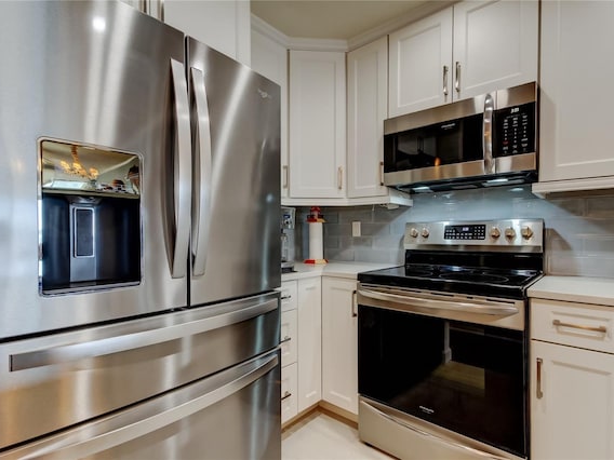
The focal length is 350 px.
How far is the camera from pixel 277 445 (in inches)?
58.9

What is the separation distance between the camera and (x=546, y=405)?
4.49ft

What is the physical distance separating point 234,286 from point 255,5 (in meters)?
1.61

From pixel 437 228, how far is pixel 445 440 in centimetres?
112

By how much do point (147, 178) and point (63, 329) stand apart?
0.45m

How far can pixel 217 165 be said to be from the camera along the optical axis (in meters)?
1.22

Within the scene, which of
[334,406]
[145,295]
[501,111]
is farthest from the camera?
[334,406]

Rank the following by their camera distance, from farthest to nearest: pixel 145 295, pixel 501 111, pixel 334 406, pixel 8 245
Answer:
pixel 334 406, pixel 501 111, pixel 145 295, pixel 8 245

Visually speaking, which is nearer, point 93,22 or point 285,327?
point 93,22

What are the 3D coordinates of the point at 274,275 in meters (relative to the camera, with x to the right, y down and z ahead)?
(-0.14, 0.19, 1.47)

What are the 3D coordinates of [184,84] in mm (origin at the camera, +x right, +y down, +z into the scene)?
(-380, -451, 1095)

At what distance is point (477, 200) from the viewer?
2052 millimetres

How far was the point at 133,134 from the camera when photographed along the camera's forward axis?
3.27 ft

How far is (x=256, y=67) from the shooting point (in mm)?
2108

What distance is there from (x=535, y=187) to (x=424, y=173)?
0.53 m

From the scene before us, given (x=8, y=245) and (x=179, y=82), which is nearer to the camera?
(x=8, y=245)

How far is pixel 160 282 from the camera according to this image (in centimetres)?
107

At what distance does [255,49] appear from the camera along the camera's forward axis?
2.10m

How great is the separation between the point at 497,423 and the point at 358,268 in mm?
1063

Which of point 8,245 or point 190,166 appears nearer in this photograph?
point 8,245

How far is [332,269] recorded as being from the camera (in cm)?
217

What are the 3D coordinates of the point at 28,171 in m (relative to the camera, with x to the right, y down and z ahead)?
(-0.64, -0.14, 0.82)

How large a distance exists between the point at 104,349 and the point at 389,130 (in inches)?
70.7
